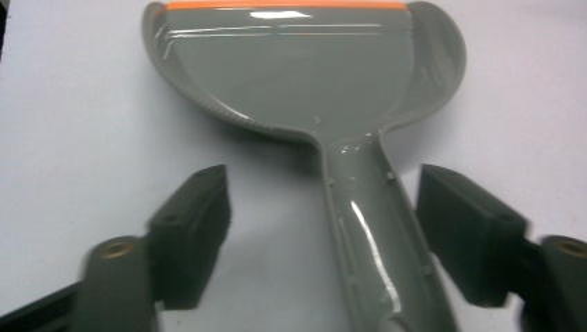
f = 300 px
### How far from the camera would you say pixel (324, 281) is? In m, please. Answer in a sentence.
From where the picture was taken, pixel (324, 281) is about 0.124 m away.

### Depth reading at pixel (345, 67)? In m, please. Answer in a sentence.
The camera depth at pixel (345, 67) is 0.193 m.

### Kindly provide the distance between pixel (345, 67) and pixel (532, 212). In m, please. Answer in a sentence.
Measured in 3D, the distance from pixel (345, 67) to pixel (532, 212) is 0.129 m.

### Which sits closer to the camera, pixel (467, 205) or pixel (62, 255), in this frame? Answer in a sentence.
Between pixel (467, 205) and pixel (62, 255), the one more in the foreground is pixel (467, 205).

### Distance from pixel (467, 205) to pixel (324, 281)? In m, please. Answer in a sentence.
From pixel (324, 281) to pixel (467, 205) it is 0.070 m.

